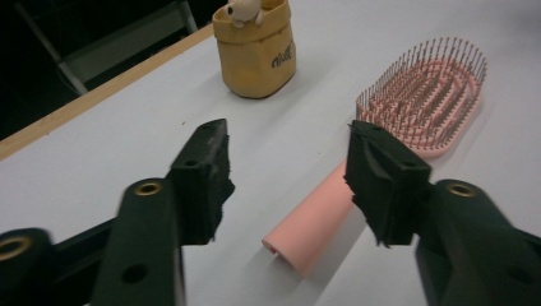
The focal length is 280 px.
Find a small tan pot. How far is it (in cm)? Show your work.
Position in the image: (255, 47)
Edges: (252, 20), (266, 96)
Apparent size = sqrt((266 - 252)^2 + (96 - 20)^2) = 77 px
True size ≈ 7.2 cm
Depth = focal length * true size / apparent size = 280 * 7.2 / 77 = 26.2 cm
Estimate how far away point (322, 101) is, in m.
0.27
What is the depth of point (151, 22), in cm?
161.5
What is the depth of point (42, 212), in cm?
23.3
